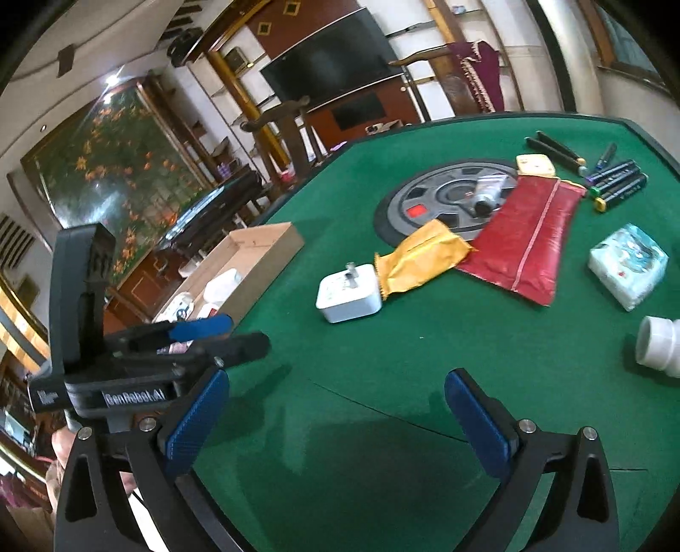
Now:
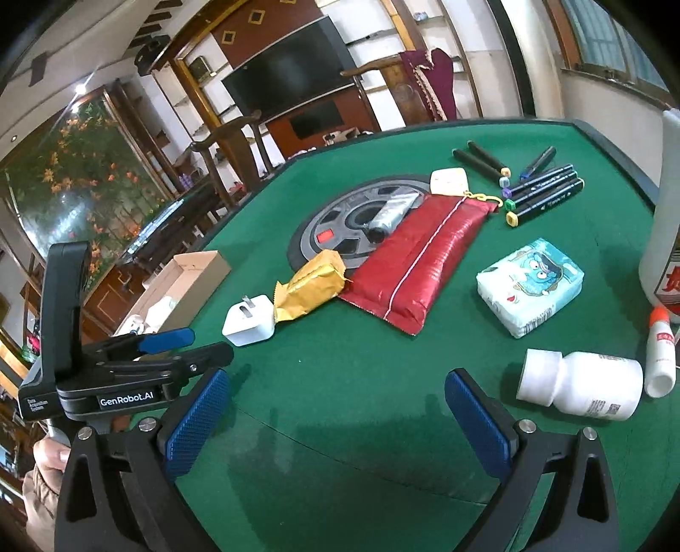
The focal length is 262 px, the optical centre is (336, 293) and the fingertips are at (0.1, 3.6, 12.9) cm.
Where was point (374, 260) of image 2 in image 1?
[491, 232]
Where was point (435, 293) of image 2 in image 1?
[557, 266]
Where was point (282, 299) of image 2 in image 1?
[395, 268]
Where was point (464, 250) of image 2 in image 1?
[568, 229]
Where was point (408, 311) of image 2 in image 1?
[538, 282]
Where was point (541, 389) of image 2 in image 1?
[660, 353]
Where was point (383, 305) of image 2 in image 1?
[510, 276]
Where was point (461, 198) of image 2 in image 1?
[557, 180]
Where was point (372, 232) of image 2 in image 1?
[480, 205]
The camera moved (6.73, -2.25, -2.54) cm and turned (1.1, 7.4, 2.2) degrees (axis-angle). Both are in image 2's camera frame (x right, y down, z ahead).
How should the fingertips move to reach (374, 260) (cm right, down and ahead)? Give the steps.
Match in image 1: (491, 232)
Lens distortion: too large to triangulate
Estimated depth ≈ 22.3 cm
Right of the camera = (x - centre x) · depth / focal length = (374 - 336) · 22.3 / 262 = 3.2 cm
Down from the camera = (y - centre y) · depth / focal length = (260 - 293) · 22.3 / 262 = -2.8 cm
From the fingertips = (right, down, depth) - fingertips = (3.2, -2.8, 22.3) - (0.1, 3.6, 12.9) = (3.1, -6.4, 9.4) cm
Would closing now pinch that exact spot? no
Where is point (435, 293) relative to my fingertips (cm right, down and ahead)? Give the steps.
Match in image 1: (557, 266)
Lens distortion: too large to triangulate
Estimated depth ≈ 18.4 cm
Right of the camera ≈ 7.4 cm
Down from the camera ≈ 0.0 cm
From the fingertips = (right, down, depth) - fingertips = (7.4, 0.0, 18.4) - (0.1, 3.6, 12.9) = (7.3, -3.6, 5.5) cm
Would closing now pinch that exact spot? no
